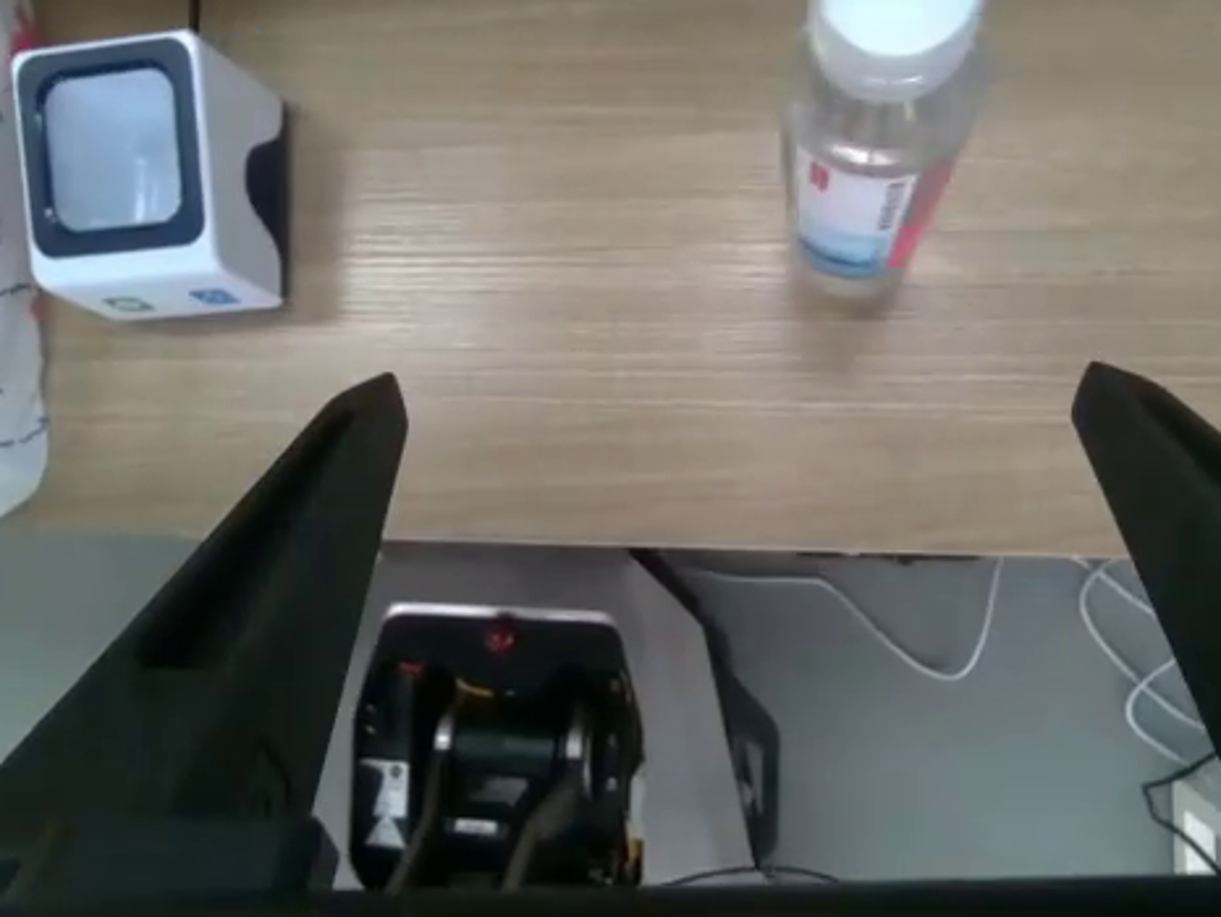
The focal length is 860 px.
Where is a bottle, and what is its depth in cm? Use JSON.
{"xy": [876, 121], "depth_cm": 21.4}
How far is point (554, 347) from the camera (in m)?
0.41
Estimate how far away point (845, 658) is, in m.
1.13
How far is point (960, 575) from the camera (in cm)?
111.9
